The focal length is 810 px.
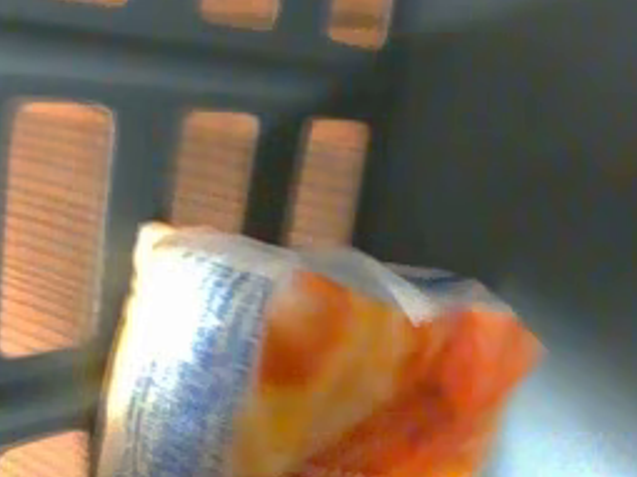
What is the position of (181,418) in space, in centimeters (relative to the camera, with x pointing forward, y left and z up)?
(8.3, 1.4, -1.9)

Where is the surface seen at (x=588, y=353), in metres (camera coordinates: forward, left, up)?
(0.130, -0.039, -0.017)

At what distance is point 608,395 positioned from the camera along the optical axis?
12.9 cm

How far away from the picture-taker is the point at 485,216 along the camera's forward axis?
0.135 metres

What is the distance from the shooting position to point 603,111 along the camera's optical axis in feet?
0.415

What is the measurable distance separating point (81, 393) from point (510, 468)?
0.243ft

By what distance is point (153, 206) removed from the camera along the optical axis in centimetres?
9.9

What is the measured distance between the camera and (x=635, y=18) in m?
0.123

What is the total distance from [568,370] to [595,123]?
0.122 ft

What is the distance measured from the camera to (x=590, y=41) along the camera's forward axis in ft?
0.414

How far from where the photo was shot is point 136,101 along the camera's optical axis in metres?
0.094

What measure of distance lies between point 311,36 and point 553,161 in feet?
0.139

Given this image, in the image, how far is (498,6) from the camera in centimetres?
13.0

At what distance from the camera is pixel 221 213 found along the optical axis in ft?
0.355

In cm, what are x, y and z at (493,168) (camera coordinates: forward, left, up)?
(13.4, -2.6, 1.1)
